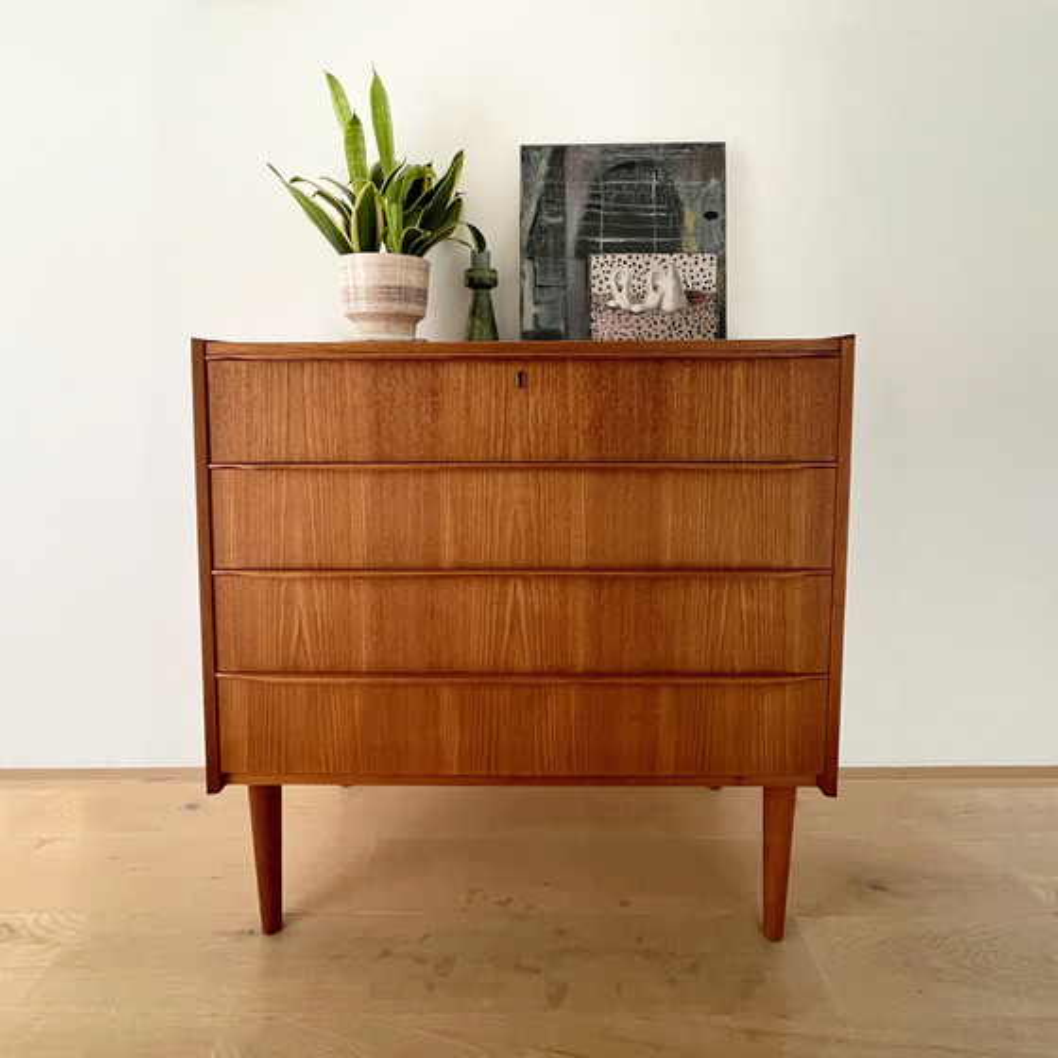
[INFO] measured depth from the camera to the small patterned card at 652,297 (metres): 1.7
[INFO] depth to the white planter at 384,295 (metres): 1.5
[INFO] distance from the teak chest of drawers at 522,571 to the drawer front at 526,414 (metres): 0.2
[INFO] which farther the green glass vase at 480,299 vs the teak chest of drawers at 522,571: green glass vase
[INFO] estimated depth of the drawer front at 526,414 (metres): 1.3
